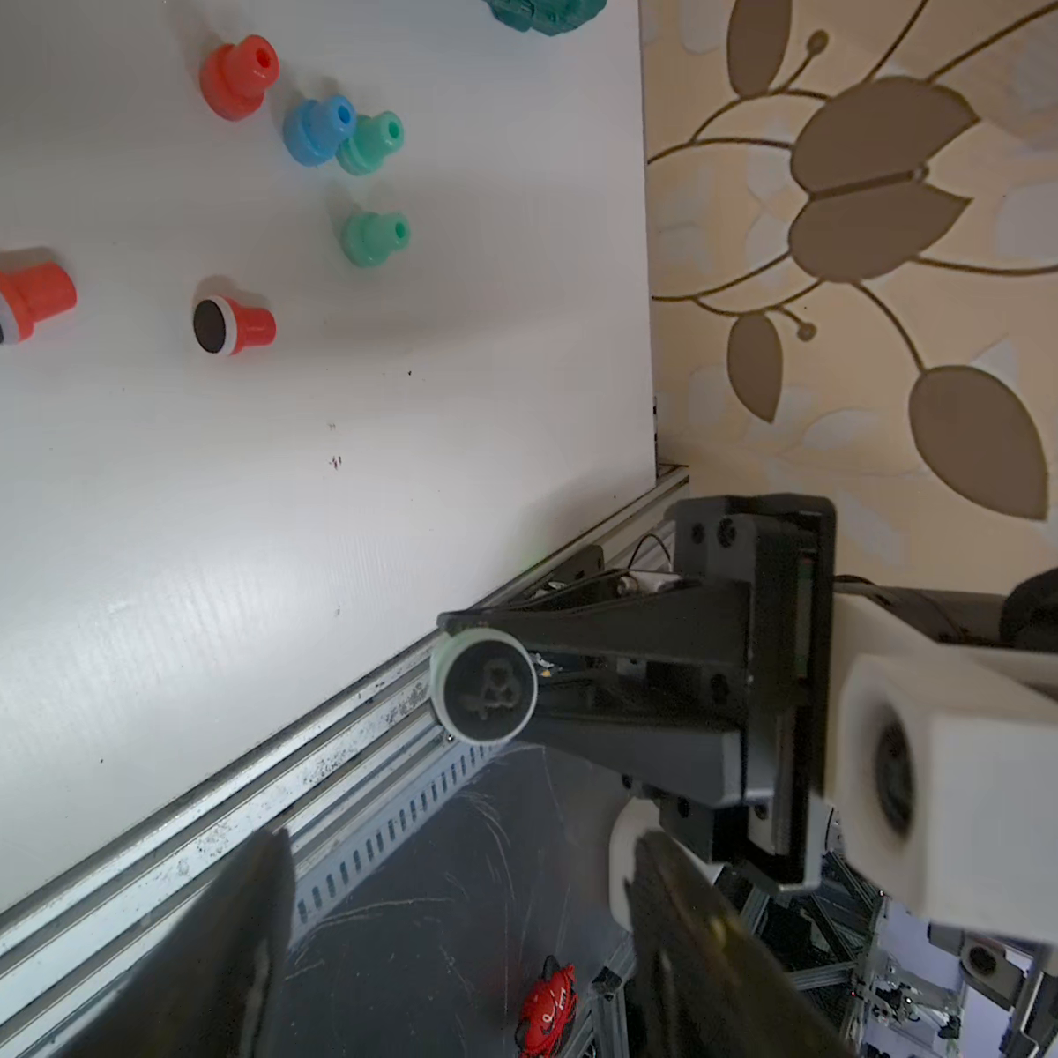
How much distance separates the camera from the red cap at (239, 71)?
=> 10.5 in
